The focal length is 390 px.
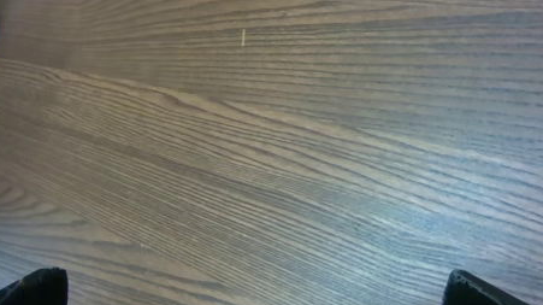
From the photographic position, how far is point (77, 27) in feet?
1.692

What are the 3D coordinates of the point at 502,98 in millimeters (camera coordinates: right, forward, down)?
(176, 304, -41)

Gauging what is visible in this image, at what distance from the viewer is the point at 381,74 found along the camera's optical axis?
0.344m

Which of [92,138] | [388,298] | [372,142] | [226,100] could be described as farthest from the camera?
[92,138]

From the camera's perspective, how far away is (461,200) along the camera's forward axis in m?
0.296

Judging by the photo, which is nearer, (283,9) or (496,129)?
(496,129)

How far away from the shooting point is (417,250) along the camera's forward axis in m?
0.297

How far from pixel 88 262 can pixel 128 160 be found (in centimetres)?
11.4

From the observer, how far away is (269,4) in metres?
0.408

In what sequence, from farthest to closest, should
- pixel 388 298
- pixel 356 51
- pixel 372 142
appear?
pixel 356 51
pixel 372 142
pixel 388 298

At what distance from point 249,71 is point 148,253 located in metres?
0.207

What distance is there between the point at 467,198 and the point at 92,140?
39.0 cm

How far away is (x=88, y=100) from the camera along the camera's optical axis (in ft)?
1.537

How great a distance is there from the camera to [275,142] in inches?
14.28

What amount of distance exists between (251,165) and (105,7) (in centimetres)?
32.0

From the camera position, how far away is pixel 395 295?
0.294 m

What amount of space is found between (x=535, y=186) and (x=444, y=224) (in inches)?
2.59

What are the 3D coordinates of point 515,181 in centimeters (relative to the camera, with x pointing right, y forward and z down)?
(17.5, 28.7, 2.1)

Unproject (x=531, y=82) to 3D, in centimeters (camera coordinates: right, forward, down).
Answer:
(19.5, 30.0, -5.3)

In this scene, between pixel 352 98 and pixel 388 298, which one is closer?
pixel 388 298

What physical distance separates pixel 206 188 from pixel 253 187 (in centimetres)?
4.9

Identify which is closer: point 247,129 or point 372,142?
point 372,142

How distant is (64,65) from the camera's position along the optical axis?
503 millimetres
